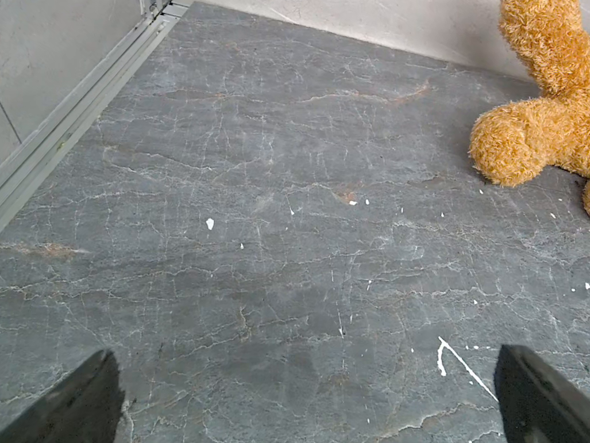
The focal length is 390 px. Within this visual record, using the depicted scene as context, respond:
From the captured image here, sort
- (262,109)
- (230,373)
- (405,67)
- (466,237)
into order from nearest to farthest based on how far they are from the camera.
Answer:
(230,373) → (466,237) → (262,109) → (405,67)

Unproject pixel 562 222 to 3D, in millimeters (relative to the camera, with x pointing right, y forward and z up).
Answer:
(258, 364, 0)

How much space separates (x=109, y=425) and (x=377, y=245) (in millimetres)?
259

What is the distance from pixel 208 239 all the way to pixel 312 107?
7.42 inches

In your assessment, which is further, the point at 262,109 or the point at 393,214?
the point at 262,109

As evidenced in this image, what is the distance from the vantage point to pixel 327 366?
0.28 metres

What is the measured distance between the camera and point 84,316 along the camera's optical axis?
283 millimetres

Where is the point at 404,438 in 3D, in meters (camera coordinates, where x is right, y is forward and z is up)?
(0.069, 0.260, -0.124)

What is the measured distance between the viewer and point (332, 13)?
51.8cm

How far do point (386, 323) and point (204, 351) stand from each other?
0.13 metres

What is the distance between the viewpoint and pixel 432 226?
1.142 feet

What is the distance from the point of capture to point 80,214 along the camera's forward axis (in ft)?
1.06

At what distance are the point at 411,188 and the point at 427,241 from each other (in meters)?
0.06

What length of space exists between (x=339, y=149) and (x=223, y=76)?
165 millimetres

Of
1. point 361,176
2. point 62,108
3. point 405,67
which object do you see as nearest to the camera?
point 361,176

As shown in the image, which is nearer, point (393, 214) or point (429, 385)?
point (429, 385)

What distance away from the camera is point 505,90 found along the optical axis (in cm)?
47.7

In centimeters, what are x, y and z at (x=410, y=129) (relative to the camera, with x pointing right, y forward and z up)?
(13.1, 41.8, 9.8)

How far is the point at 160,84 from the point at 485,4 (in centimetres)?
42.1

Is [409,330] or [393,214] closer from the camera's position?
[409,330]

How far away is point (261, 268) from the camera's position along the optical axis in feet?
1.02

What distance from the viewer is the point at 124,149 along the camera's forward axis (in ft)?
1.19

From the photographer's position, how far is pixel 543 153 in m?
0.33
